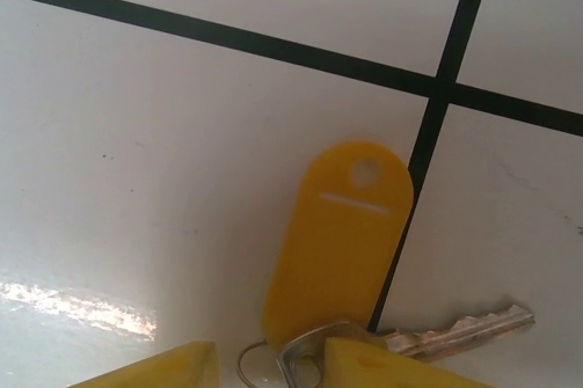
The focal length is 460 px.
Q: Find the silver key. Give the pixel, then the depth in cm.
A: (458, 331), 9 centimetres
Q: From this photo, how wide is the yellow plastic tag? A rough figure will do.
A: Just about 2 centimetres.
